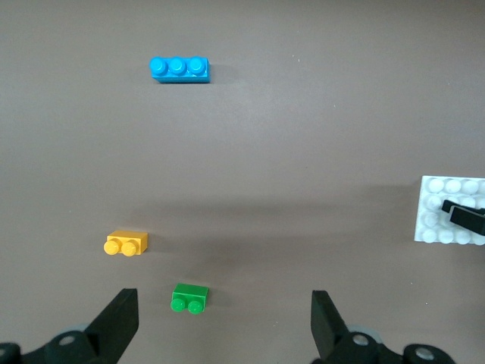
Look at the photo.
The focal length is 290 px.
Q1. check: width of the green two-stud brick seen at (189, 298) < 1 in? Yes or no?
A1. No

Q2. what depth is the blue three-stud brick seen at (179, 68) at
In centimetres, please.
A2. 48.0 cm

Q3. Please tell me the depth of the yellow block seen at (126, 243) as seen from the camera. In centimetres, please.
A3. 52.4 cm

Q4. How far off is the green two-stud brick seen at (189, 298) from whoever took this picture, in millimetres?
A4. 544 mm

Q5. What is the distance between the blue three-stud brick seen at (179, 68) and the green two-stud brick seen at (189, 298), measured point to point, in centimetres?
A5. 40.7 cm

